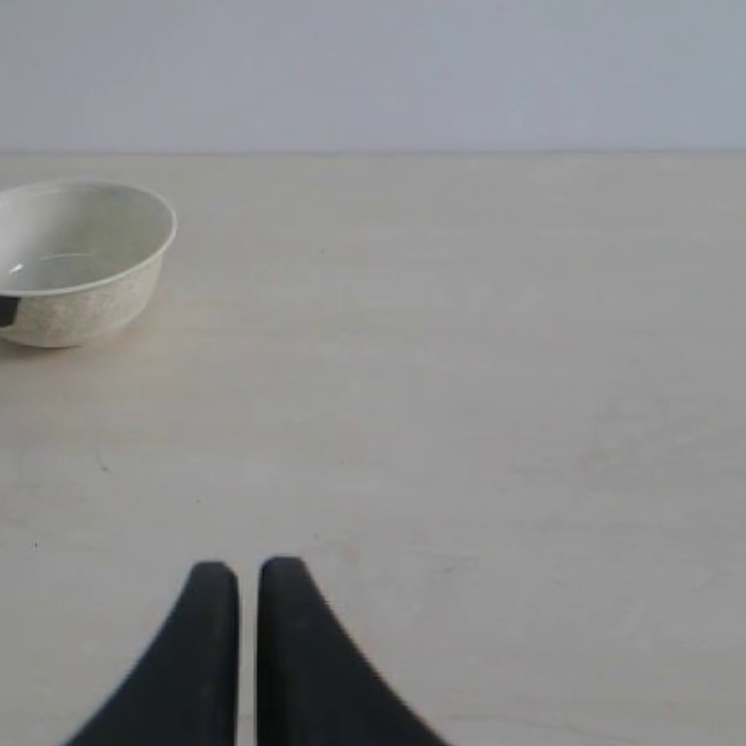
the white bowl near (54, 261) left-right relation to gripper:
left
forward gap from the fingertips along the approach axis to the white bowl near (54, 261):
39.7 centimetres
